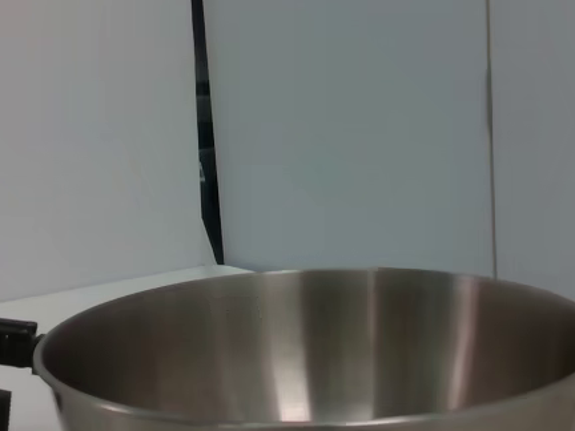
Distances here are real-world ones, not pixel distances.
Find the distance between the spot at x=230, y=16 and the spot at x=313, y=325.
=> About 0.558 m, straight-line.
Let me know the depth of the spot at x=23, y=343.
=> It's roughly 0.406 m from the lens.
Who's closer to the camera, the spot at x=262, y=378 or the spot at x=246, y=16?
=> The spot at x=262, y=378 is nearer.
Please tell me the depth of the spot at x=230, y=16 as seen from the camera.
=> Around 0.907 m.
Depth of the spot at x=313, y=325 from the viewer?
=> 0.434 m from the camera.
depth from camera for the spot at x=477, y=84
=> Roughly 0.660 m from the viewpoint.
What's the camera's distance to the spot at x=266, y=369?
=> 0.429 m, roughly.
